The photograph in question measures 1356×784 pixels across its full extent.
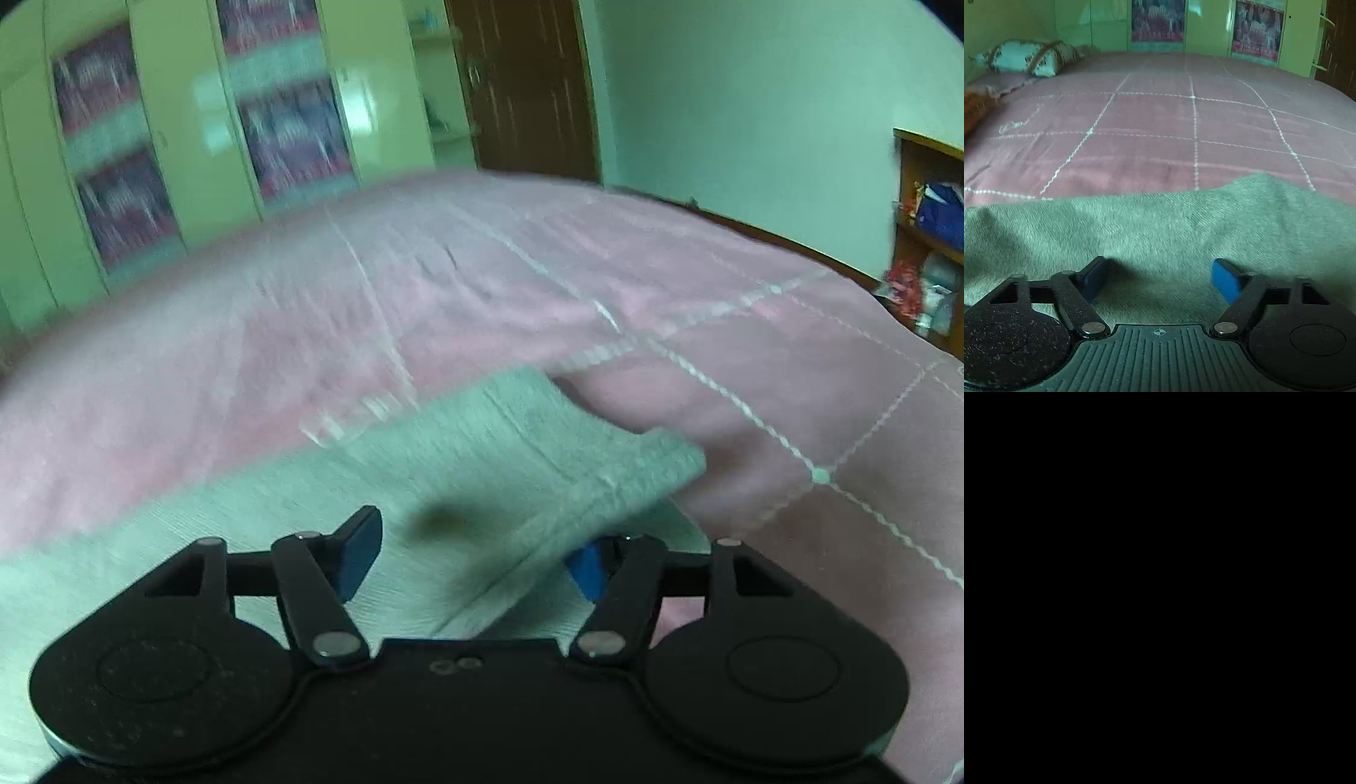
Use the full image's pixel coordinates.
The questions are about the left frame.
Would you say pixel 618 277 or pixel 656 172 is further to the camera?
pixel 656 172

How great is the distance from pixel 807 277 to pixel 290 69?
1795 mm

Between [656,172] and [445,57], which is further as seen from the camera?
[656,172]

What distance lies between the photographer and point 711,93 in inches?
58.77

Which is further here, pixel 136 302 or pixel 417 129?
pixel 417 129

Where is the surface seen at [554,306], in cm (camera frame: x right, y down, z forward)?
(6.1, -7.5, 32.1)

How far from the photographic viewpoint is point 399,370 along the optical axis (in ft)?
0.958

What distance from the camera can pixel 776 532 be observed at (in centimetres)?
14.2

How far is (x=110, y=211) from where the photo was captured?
1215 mm

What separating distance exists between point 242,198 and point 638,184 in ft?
6.777

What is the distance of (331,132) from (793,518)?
1.843 metres

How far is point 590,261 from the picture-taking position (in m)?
0.378

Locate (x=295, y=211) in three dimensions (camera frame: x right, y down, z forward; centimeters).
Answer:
(-45.4, -50.7, 101.9)

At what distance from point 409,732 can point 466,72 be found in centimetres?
251.8

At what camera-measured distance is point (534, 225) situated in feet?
1.575

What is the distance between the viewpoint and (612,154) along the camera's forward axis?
7.555ft

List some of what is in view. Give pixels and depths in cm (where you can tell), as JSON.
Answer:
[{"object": "bedspread", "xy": [753, 375], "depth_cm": 21.7}, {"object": "brown door", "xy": [525, 85], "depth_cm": 197.5}, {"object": "shelf", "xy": [931, 235]}, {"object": "pants", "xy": [530, 459]}]

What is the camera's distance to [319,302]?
0.425m
